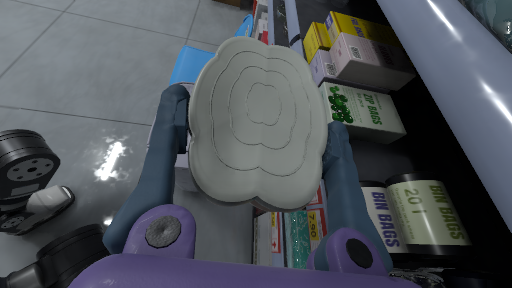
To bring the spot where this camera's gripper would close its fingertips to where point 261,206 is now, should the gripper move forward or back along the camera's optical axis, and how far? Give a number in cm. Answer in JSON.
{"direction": "back", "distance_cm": 2.8}

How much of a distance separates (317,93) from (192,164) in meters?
0.10

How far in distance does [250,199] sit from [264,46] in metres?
0.12

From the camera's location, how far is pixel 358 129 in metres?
0.33

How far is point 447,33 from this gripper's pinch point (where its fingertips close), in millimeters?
164

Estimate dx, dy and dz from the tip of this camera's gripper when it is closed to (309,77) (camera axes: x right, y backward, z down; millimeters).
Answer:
(41, -11, -36)

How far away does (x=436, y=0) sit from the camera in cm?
15.7

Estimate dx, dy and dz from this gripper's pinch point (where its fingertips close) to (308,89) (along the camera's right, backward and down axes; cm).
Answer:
(3.9, -0.5, -2.4)

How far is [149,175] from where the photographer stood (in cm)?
6.8

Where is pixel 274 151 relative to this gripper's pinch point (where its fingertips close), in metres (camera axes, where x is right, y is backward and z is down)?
(0.009, 0.027, 0.022)

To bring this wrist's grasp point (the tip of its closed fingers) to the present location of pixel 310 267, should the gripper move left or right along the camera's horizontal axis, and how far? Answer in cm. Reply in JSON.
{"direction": "right", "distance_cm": 2.0}

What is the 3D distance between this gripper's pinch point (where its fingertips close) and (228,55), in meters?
0.06

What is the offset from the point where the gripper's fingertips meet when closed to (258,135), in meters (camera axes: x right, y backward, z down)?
(0.000, 0.024, 0.013)

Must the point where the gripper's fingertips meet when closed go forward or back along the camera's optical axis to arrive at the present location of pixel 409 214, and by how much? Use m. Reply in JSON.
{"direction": "forward", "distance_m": 0.079}

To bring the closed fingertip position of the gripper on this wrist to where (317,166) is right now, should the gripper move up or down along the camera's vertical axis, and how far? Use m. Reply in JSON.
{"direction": "down", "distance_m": 0.031}

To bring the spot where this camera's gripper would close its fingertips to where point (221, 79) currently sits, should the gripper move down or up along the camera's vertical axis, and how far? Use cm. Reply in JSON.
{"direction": "up", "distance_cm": 2.7}

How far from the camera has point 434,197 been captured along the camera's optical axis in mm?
208

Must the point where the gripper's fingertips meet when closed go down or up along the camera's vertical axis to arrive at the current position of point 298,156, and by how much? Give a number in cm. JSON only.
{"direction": "down", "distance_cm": 2.5}

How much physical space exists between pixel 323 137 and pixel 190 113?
0.281 ft

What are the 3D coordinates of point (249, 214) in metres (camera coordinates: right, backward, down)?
(-0.032, -0.893, 0.350)
